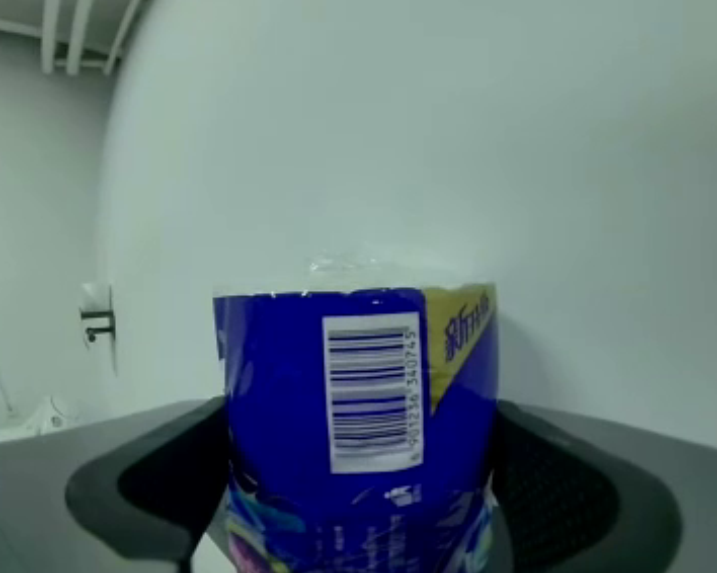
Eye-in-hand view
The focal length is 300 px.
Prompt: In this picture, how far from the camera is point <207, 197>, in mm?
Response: Its depth is about 333 mm.

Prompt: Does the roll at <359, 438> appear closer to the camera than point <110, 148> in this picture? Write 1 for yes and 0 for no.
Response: 1

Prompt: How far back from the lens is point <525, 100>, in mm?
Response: About 115 mm.

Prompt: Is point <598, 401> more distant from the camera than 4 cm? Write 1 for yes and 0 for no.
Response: 1

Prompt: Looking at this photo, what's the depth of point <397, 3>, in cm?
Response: Roughly 15.3 cm from the viewpoint.

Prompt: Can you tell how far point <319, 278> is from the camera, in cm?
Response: Point <319, 278> sits about 20.8 cm away.

